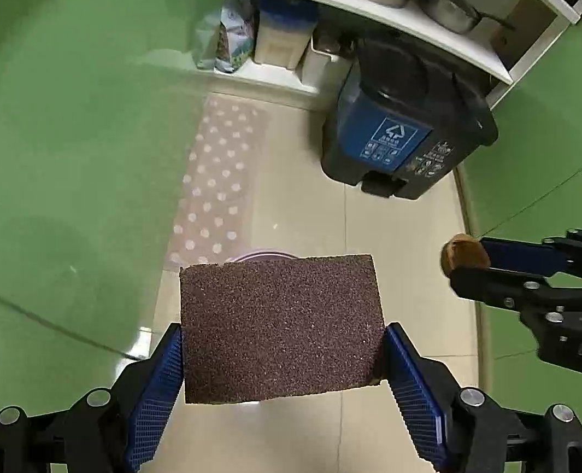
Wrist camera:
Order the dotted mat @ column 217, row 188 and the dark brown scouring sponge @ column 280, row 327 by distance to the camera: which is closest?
Should be the dark brown scouring sponge.
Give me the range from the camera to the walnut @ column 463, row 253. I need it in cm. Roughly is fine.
Maybe 18 centimeters.
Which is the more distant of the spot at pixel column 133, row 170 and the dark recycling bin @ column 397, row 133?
The dark recycling bin @ column 397, row 133.
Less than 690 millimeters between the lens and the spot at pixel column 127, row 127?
Yes.
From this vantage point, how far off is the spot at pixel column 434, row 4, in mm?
The depth is 779 millimeters.
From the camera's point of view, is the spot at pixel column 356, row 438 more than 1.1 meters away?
No.
